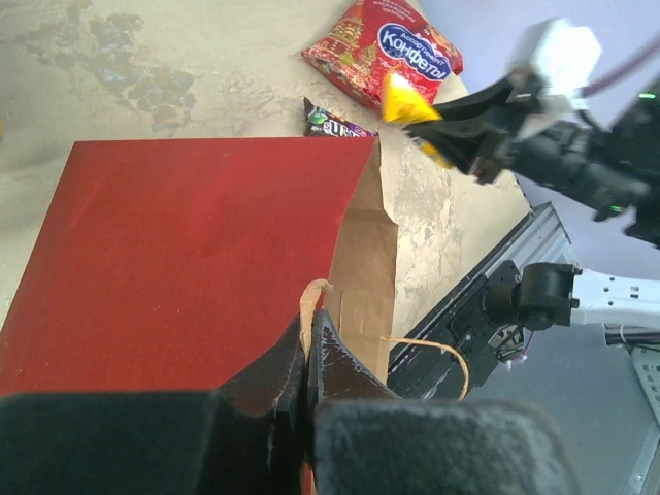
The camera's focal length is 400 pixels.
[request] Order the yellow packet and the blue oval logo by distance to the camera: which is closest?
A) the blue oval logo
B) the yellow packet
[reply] B) the yellow packet
